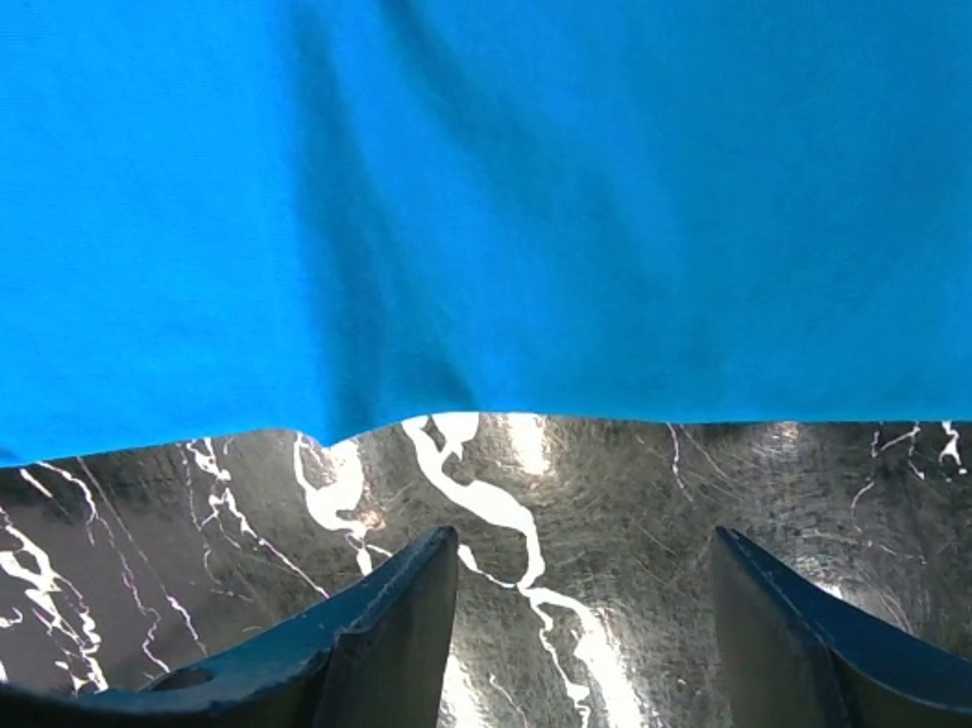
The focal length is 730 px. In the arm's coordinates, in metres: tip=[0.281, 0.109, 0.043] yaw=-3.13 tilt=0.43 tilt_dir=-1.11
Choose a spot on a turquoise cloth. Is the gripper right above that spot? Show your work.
Turquoise cloth: pixel (333, 220)
Going straight down, the gripper lands at: (609, 465)
Error right in the picture ≈ -0.057 m
Error up in the picture ≈ 0.060 m
Picture right, in the arm's axes = (cos(yaw), sin(yaw)) = (cos(-3.13), sin(-3.13)) = (-1.000, -0.012)
Picture up, in the arm's axes = (-sin(yaw), cos(yaw)) = (0.012, -1.000)
Move = error right × picture right + error up × picture up = -0.057 × (-1.000, -0.012) + 0.060 × (0.012, -1.000) = (0.058, -0.059) m
New position = tip + move = (0.281, 0.109) + (0.058, -0.059) = (0.339, 0.050) m
Length of the move = √(0.058² + (-0.059)²) = 0.083 m
Lined up (within 0.02 m)? 0.083 ≥ 0.02, so no
